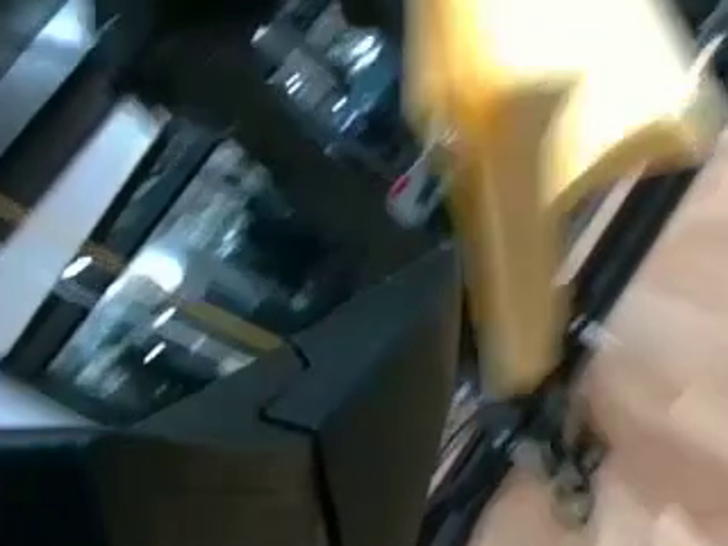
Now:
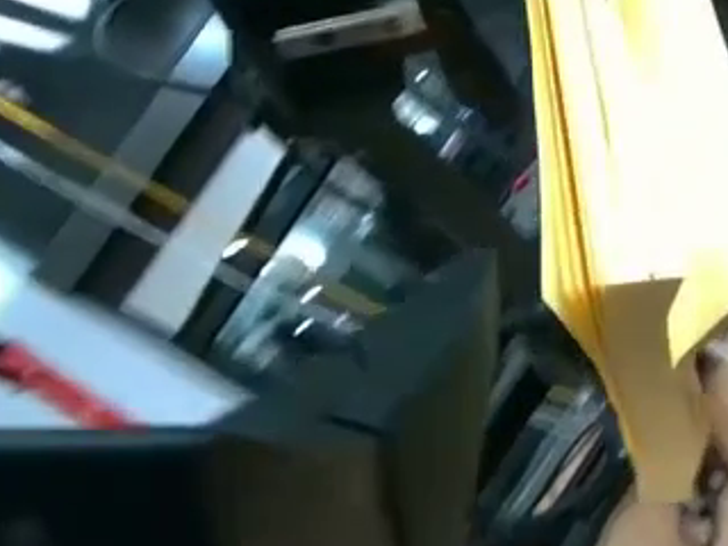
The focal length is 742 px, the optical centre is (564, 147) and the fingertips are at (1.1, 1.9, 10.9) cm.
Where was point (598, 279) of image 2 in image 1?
[488, 75]
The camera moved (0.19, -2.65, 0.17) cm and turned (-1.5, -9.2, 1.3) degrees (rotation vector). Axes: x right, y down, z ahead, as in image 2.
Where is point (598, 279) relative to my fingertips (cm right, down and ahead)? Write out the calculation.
Match in image 1: (488, 75)
Lens distortion: small
Without the rotation = (488, 75) rotated by (1.5, 9.2, -1.3) degrees = (606, 56)
Shift in y = 56 - 279 = -223 px
Pixels from centre = 56 - 147 = -91 px
Depth = (focal length * move down - pixels from centre * move ahead) / shift = (742 * (-2.65) - (-91) * 0.17) / (-223) = (-1966.3 - (-15.47)) / (-223) = -1950.83 / (-223) = 8.7 cm
Right of the camera = (x - centre x) * depth / focal length = (598 - 564) * 8.7 / 742 = 0.4 cm
Down from the camera = (y - centre y) * depth / focal length = (279 - 147) * 8.7 / 742 = 1.5 cm
Offset = (right, down, depth) - fingertips = (0.4, 1.5, 8.7) - (1.1, 1.9, 10.9) = (-0.7, -0.4, -2.2) cm
Would closing now pinch that exact spot? maybe
